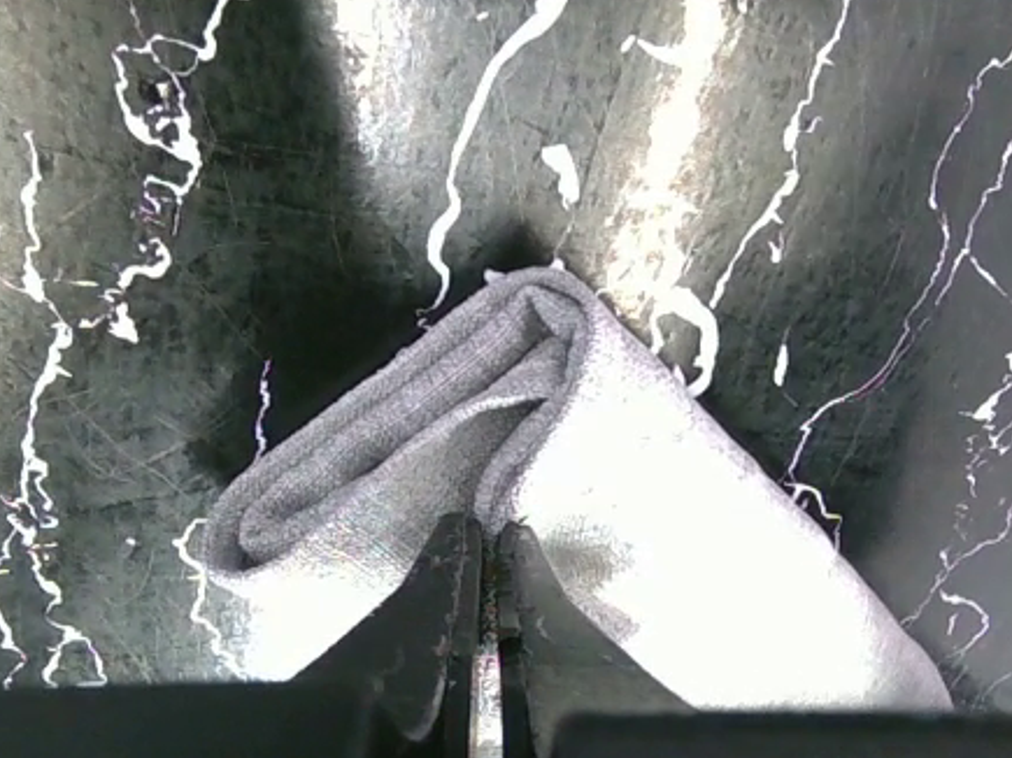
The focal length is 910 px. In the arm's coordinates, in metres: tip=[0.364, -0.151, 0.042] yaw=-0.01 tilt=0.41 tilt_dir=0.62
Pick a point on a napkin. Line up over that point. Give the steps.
Napkin: pixel (668, 494)
Going straight down, the gripper lands at: (496, 537)
Offset right in the picture ≈ 0.034 m
Offset up in the picture ≈ -0.003 m
Picture right, in the arm's axes = (cos(yaw), sin(yaw)) = (cos(-0.01), sin(-0.01)) = (1.000, -0.010)
Picture up, in the arm's axes = (-sin(yaw), cos(yaw)) = (0.010, 1.000)
Move = offset right × picture right + offset up × picture up = 0.034 × (1.000, -0.010) + (-0.003) × (0.010, 1.000) = (0.034, -0.003) m
Target = tip + move = (0.364, -0.151) + (0.034, -0.003) = (0.398, -0.154) m
Length of the move = √(0.034² + (-0.003)²) = 0.034 m
Lined up to begin with (within 0.02 m)? 0.034 ≥ 0.02, so no
